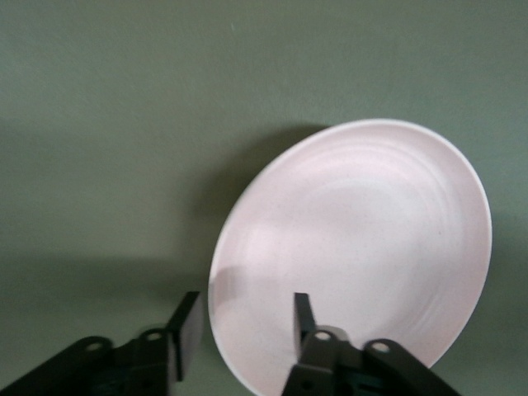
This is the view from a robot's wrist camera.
In the left-right direction, the pink plate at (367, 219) is displaced from the claw by 7.6 centimetres to the right.
For the arm to point straight at the pink plate, its up/down shift in the gripper's own frame is 4.7 centimetres up.
As far as I can tell, the pink plate is 20.8 centimetres from the camera.
